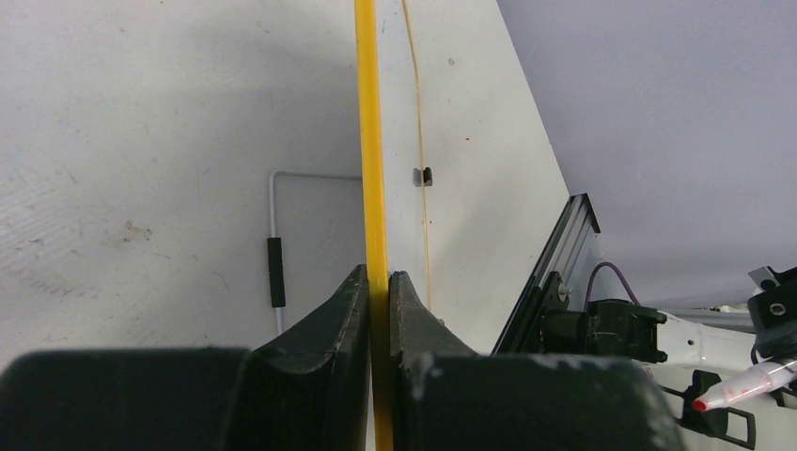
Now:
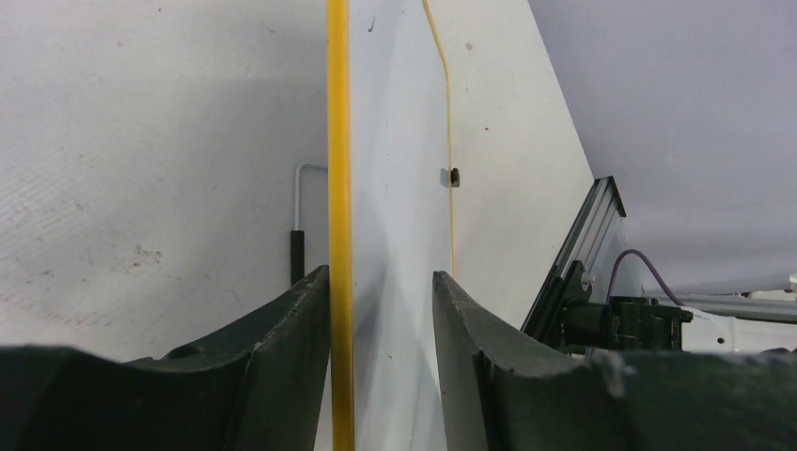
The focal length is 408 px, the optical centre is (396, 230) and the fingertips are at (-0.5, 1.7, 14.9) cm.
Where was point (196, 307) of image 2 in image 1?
[183, 287]
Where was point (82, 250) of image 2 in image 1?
[73, 221]
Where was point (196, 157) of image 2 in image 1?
[189, 143]
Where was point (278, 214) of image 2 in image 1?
[258, 213]
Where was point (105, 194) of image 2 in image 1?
[100, 170]
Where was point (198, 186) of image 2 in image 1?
[189, 171]
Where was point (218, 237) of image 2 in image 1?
[206, 222]
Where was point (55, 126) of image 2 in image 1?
[56, 101]
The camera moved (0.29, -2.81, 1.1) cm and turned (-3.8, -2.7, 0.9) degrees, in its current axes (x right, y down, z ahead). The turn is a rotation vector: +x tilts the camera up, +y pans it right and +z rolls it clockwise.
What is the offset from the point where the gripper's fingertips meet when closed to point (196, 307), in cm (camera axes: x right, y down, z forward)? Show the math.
Match in image 1: (183, 287)
Lens distortion: small
With the camera's turn undone = (183, 287) rotated by (3.8, 2.7, -0.9) degrees = (209, 262)
Shift in y = 262 - 307 = -45 px
Pixels from centre = 262 - 230 = 32 px
Depth = (focal length * move down - pixels from centre * move ahead) / shift = (408 * (-2.81) - 32 * 1.1) / (-45) = (-1146.48 - 35.2) / (-45) = -1181.68 / (-45) = 26.3 cm
Right of the camera = (x - centre x) * depth / focal length = (196 - 396) * 26.3 / 408 = -12.9 cm
Down from the camera = (y - centre y) * depth / focal length = (307 - 230) * 26.3 / 408 = 5.0 cm
Offset = (right, down, depth) - fingertips = (-12.9, 5.0, 26.3) - (-0.5, 1.7, 14.9) = (-12.4, 3.3, 11.4) cm
Between the fingers? no
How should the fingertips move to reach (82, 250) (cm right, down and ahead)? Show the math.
Match in image 1: (73, 221)
Lens distortion: small
With the camera's turn undone = (73, 221) rotated by (3.8, 2.7, -0.9) degrees = (102, 199)
Shift in y = 199 - 250 = -51 px
Pixels from centre = 199 - 230 = -31 px
Depth = (focal length * move down - pixels from centre * move ahead) / shift = (408 * (-2.81) - (-31) * 1.1) / (-51) = (-1146.48 - (-34.1)) / (-51) = -1112.38 / (-51) = 21.8 cm
Right of the camera ~ -17.0 cm
Down from the camera ~ 1.1 cm
Offset = (right, down, depth) - fingertips = (-17.0, 1.1, 21.8) - (-0.5, 1.7, 14.9) = (-16.5, -0.6, 6.9) cm
Between the fingers? no
